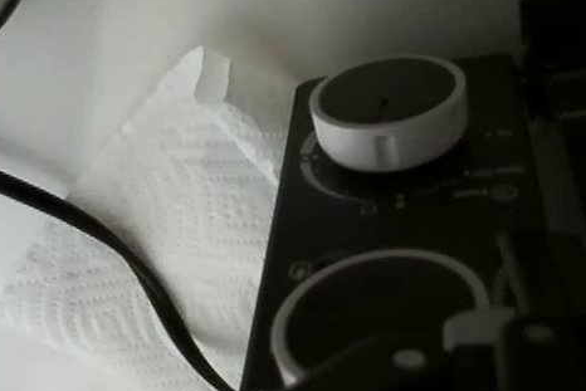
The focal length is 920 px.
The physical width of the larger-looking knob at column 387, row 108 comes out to 40 mm.
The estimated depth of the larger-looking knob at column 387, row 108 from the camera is 237 mm.
